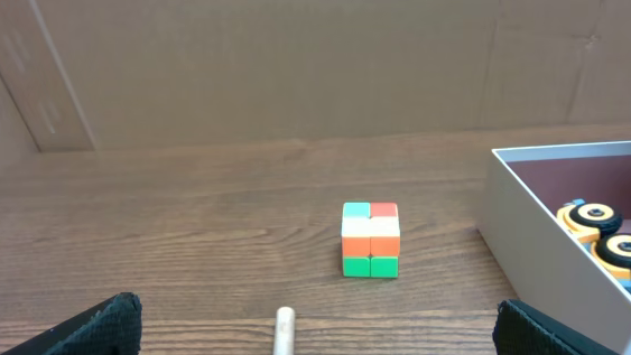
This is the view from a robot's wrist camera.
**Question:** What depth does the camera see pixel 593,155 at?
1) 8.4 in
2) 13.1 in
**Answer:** 2) 13.1 in

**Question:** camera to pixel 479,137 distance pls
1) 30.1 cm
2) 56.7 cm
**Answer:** 2) 56.7 cm

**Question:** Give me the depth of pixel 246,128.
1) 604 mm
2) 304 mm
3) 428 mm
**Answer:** 1) 604 mm

